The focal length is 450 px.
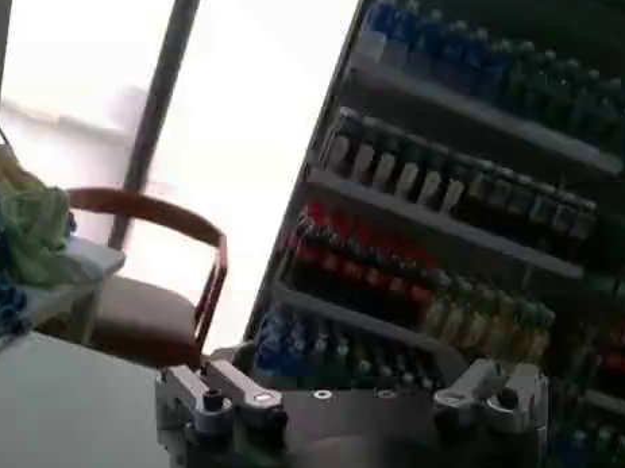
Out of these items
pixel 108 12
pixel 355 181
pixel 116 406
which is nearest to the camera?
pixel 116 406

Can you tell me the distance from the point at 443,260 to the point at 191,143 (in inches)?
43.48

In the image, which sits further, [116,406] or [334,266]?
[334,266]

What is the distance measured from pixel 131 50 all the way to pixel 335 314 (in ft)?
4.32

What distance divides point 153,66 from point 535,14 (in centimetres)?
138.5

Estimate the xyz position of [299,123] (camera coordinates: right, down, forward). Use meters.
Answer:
(-0.054, -0.448, 1.816)

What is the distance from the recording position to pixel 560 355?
1364mm

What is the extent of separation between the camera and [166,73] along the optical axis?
1784mm

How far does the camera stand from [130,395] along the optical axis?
0.51m

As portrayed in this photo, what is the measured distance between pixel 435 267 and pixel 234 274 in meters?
0.90

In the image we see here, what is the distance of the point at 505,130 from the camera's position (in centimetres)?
132.4

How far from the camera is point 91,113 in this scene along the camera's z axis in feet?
5.91

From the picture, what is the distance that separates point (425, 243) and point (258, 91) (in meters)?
0.90

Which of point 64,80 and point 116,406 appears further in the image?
point 64,80

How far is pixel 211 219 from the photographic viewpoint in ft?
6.14

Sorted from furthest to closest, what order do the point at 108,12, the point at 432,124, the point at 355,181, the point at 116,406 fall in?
the point at 108,12 > the point at 432,124 > the point at 355,181 > the point at 116,406

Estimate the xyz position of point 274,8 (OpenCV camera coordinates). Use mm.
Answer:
(-148, -883, 1757)

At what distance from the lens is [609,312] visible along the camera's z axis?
1.26 m

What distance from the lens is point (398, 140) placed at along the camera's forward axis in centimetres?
131.2

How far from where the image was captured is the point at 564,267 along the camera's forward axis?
52.71 inches

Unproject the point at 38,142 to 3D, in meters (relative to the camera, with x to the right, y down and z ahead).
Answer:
(-1.105, -0.369, 1.808)

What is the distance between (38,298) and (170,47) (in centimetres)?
140.4

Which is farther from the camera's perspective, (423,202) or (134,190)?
(134,190)
